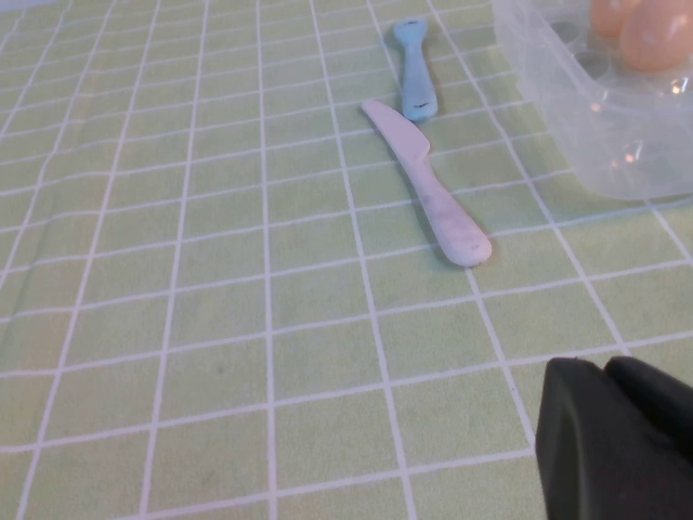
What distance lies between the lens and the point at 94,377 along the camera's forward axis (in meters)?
0.308

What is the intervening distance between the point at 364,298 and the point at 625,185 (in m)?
0.143

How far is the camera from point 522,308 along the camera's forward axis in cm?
29.7

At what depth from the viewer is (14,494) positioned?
267 mm

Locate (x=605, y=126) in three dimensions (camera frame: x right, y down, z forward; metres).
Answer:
(0.121, -0.066, 0.313)

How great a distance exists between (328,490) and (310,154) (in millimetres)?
234

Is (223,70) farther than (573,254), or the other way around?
(223,70)

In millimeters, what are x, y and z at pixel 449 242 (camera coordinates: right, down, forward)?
(51, -12, 330)

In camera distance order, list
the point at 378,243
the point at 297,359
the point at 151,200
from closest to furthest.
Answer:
the point at 297,359, the point at 378,243, the point at 151,200

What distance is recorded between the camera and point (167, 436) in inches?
10.92

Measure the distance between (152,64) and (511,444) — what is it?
1.483 ft

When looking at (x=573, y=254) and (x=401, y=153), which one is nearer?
(x=573, y=254)

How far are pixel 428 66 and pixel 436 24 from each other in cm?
7.3

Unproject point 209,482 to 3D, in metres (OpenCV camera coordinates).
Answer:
(-0.054, 0.084, 0.257)

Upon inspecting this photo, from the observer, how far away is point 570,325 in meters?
0.285

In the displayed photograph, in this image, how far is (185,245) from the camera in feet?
1.220

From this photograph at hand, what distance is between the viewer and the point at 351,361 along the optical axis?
291mm

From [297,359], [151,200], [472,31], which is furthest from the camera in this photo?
[472,31]

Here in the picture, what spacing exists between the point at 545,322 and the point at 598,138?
0.322 ft

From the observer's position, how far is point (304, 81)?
0.495 m

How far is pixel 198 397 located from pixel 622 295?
19.2 centimetres

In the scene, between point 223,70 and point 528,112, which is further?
point 223,70

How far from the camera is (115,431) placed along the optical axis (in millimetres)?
283
